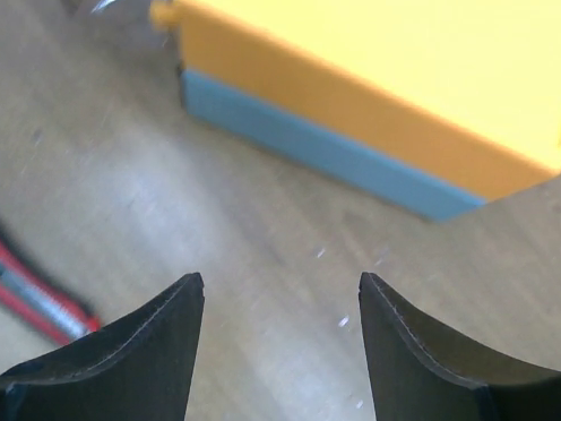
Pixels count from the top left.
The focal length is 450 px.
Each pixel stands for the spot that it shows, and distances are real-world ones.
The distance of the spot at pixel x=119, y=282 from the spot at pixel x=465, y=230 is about 29 cm.
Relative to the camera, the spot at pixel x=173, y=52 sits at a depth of 38 cm.
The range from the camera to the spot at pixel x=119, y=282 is 33 cm.
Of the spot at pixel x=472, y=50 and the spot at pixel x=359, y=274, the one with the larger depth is the spot at pixel x=359, y=274.
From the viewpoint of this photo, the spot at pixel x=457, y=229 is 39 cm away.
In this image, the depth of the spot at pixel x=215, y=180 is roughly 36 cm.
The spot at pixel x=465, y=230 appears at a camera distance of 39 cm.
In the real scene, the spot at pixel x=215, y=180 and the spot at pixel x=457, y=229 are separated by 22 cm, point to point.
